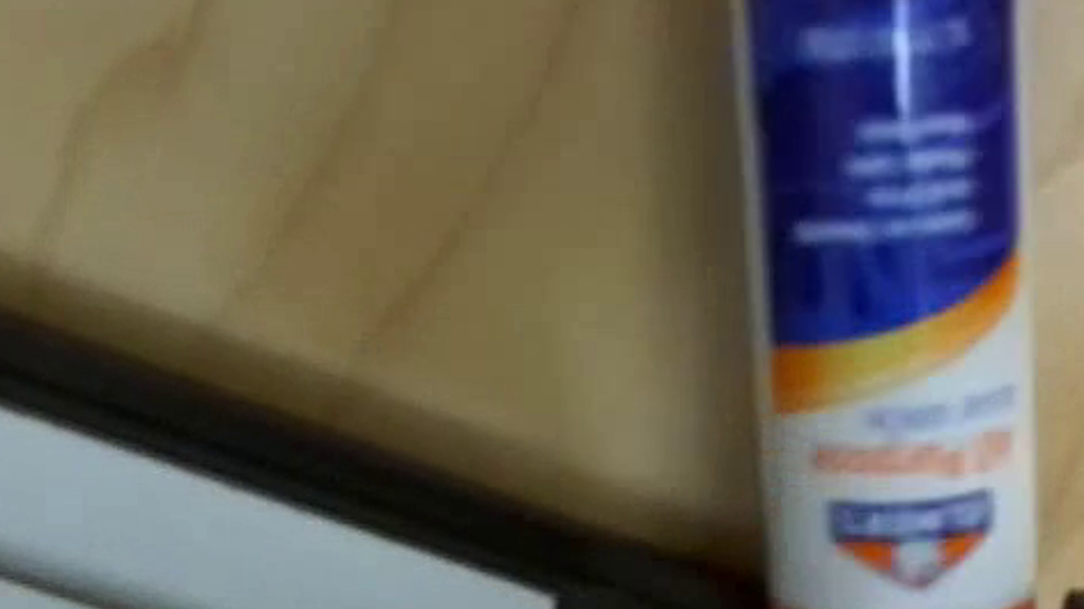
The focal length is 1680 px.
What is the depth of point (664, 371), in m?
0.182
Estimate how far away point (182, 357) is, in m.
0.176
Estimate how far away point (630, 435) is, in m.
0.185
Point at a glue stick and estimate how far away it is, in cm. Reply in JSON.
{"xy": [892, 286], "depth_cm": 15.0}
